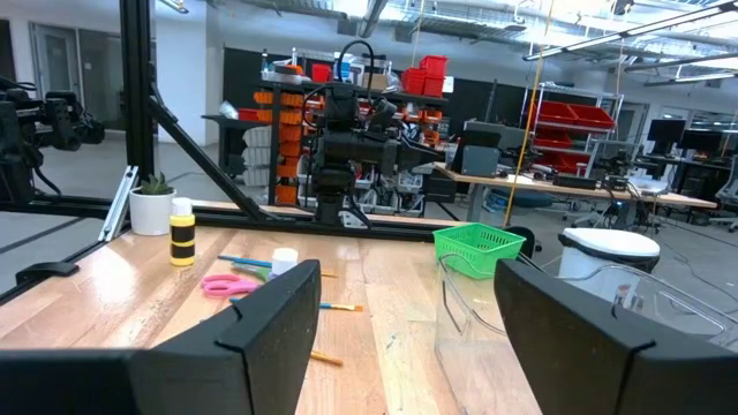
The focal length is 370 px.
Using depth, how far is the spot at pixel (x=549, y=323) from the spot at pixel (x=8, y=296) in centimeters? Round it.
58 centimeters
How far away does the spot at pixel (x=585, y=195) sit from the point where this was shot in centimeters? Round it.
237 centimeters
Checking: how far is the spot at pixel (x=710, y=300) from my camera right now in centimeters? Round it.
270 centimeters
Tell me how far it is between the spot at pixel (x=676, y=143) and the spot at pixel (x=245, y=93). (Unit: centimeters) Round it.
524 centimeters
